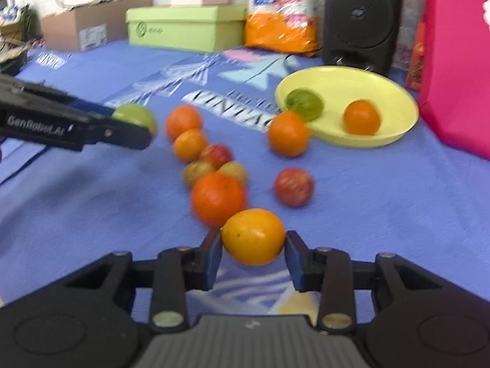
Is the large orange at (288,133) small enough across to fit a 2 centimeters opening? No
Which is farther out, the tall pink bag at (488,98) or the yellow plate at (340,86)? The yellow plate
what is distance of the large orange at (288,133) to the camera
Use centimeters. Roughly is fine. About 27 centimeters
